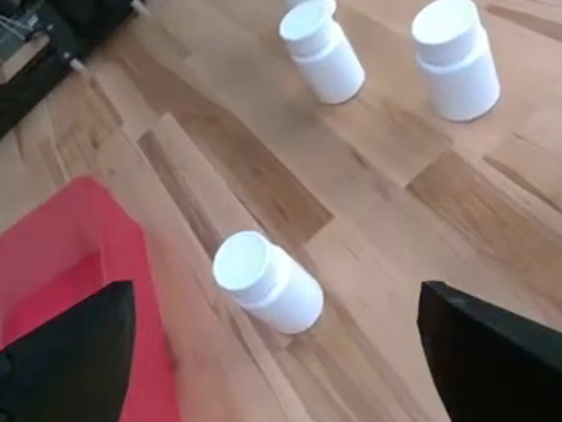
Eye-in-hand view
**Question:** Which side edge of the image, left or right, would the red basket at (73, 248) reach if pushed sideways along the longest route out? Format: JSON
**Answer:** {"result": "right"}

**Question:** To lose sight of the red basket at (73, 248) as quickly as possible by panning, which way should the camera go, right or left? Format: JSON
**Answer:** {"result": "right"}

